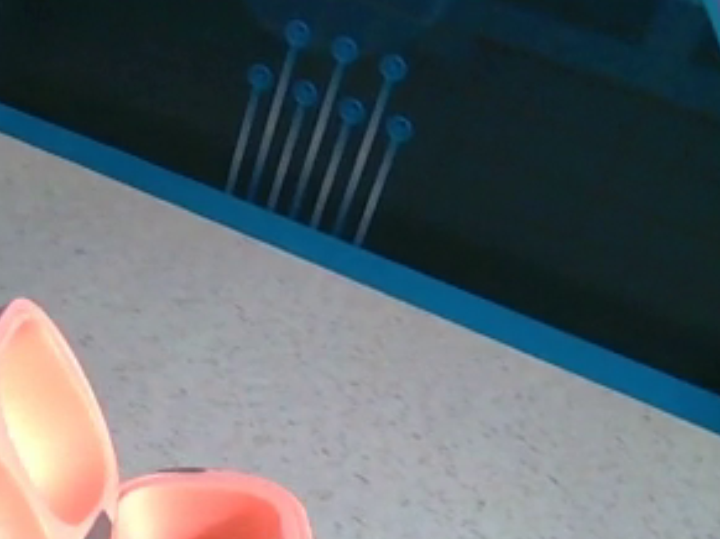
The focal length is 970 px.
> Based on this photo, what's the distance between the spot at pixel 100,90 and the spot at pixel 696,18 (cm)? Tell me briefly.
Approximately 42.6cm.
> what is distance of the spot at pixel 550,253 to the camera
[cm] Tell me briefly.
71.8cm, roughly.
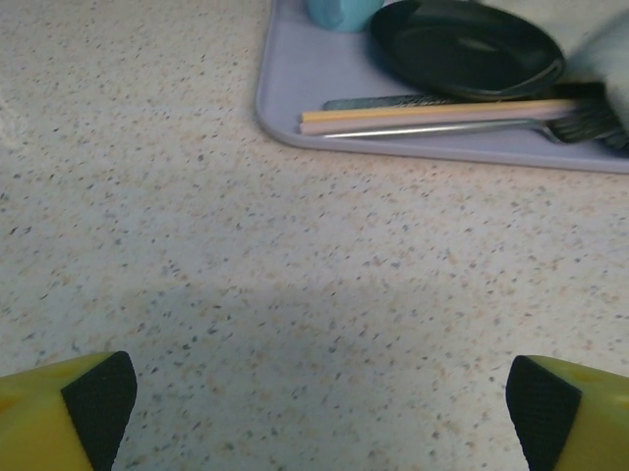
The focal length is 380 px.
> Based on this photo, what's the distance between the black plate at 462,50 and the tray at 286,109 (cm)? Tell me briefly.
Approximately 15.6cm.
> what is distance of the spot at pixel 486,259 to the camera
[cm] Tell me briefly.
20.3cm, roughly.
